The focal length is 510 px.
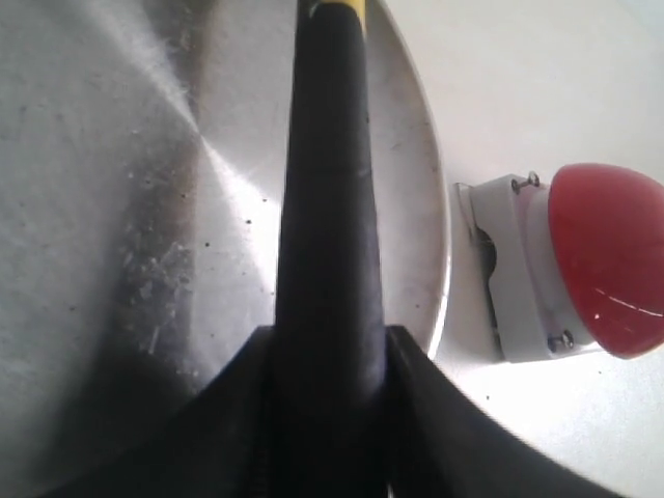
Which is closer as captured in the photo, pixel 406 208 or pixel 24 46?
pixel 24 46

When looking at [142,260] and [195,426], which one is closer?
[195,426]

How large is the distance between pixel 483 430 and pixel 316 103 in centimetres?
7.3

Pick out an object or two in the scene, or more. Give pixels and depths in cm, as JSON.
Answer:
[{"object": "plate", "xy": [115, 208], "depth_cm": 12.8}, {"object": "button", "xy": [607, 259], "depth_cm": 20.7}]

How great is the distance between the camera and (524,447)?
71mm

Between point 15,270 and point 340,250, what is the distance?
70mm

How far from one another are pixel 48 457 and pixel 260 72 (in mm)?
124

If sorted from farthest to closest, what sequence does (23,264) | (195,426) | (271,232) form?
(271,232) → (23,264) → (195,426)

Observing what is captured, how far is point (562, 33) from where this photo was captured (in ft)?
1.38

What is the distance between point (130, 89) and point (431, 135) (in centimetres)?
11.6

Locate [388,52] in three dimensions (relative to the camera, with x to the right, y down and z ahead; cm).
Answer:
(2.3, -6.9, 20.5)

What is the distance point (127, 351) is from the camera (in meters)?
0.12

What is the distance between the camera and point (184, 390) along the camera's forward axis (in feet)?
0.42

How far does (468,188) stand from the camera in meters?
0.25

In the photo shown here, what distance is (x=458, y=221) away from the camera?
0.23m

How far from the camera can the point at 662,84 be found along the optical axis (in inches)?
26.72

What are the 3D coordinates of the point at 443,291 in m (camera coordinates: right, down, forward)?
(0.040, 0.023, 0.182)

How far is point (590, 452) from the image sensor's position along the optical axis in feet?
0.90
